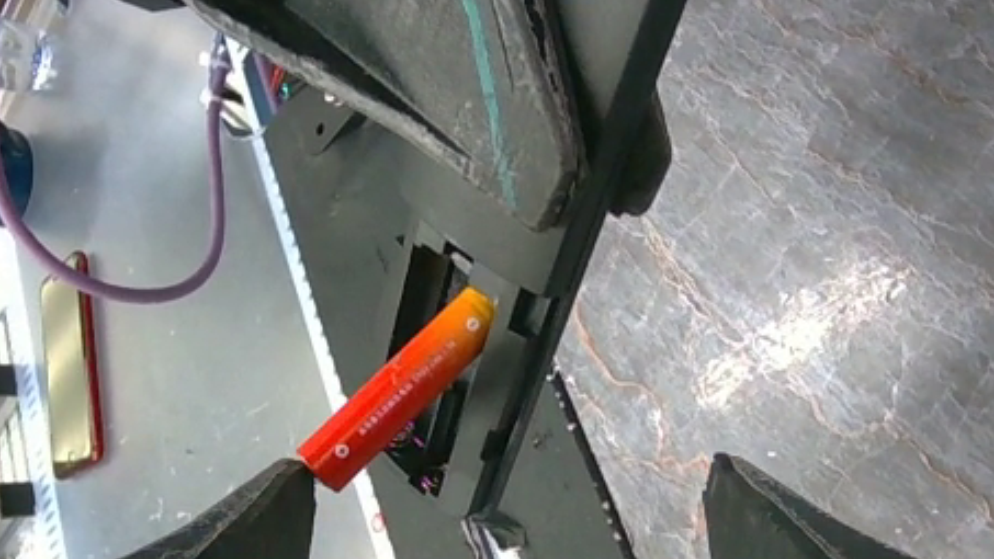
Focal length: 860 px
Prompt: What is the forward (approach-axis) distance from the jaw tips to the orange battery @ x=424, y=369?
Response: around 1.2 cm

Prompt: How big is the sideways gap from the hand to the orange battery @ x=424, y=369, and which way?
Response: left 1.4 cm

